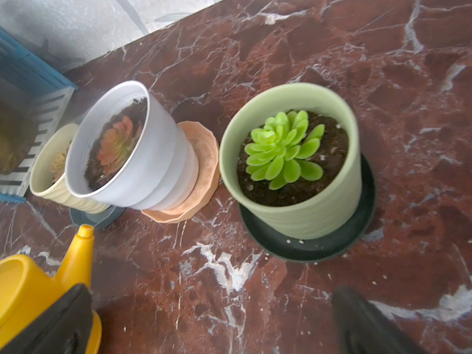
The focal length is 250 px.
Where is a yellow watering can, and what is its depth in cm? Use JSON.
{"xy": [14, 301], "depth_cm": 21.1}
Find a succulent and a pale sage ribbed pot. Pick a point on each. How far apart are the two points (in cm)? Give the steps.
Succulent: pixel (277, 152), depth ≈ 19.5 cm
Pale sage ribbed pot: pixel (310, 219), depth ≈ 18.1 cm
Difference in the image plane ≈ 4.9 cm
Depth difference = 19.5 - 18.1 = 1.4 cm
Straight-line distance = √(difference in the image plane² + depth difference²) = √(4.9² + 1.4²) = 5.1 cm
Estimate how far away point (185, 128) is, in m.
0.369
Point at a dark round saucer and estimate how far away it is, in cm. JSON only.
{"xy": [318, 249], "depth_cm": 23.1}
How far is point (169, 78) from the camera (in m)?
0.476
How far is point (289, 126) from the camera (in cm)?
20.8
